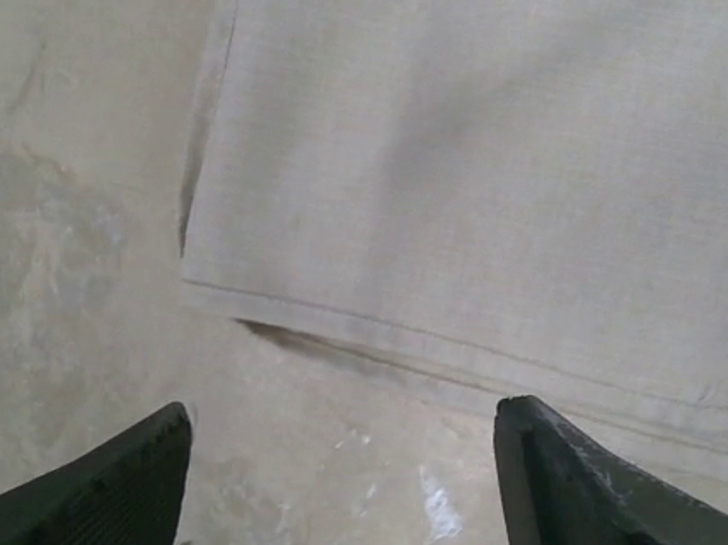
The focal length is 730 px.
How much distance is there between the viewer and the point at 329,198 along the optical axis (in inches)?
10.76

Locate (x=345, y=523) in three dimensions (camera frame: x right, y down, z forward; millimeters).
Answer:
(-7, 99, 287)

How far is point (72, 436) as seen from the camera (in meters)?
0.317

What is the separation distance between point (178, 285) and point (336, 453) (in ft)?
0.301

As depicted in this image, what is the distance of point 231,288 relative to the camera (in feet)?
0.947

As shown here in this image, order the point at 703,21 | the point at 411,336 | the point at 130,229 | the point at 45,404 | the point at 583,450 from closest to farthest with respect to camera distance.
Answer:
the point at 583,450 < the point at 703,21 < the point at 411,336 < the point at 130,229 < the point at 45,404

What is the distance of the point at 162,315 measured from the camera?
299 mm

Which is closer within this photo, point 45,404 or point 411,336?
point 411,336

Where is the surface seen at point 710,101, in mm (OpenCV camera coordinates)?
(113, -56, 234)

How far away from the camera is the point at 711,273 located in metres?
0.239

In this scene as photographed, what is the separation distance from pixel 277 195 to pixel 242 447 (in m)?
0.102

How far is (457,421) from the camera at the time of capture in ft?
0.884

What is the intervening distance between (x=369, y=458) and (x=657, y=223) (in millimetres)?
136

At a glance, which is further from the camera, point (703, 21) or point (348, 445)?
point (348, 445)

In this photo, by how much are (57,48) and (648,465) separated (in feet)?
0.907

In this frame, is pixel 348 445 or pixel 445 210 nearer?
pixel 445 210

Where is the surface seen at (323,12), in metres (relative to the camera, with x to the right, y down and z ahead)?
(-0.014, -0.093, 0.266)

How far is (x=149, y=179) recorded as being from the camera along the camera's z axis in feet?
0.963

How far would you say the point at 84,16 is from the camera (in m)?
0.293

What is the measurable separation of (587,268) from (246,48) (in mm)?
148

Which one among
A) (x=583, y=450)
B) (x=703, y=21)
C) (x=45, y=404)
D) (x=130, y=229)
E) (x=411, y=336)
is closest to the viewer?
(x=583, y=450)

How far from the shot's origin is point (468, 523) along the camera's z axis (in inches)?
10.74

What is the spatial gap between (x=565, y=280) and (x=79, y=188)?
196 millimetres
